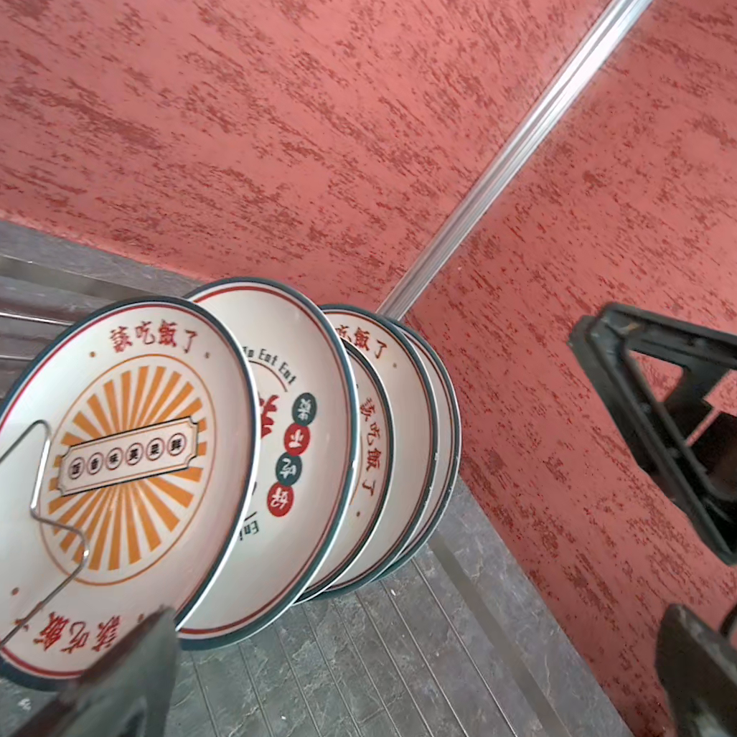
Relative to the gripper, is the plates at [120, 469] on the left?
Yes.

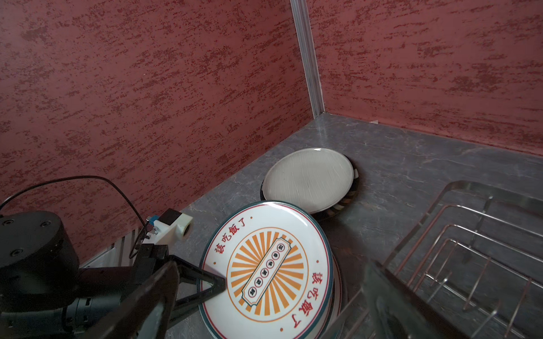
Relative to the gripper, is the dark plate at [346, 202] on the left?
No.

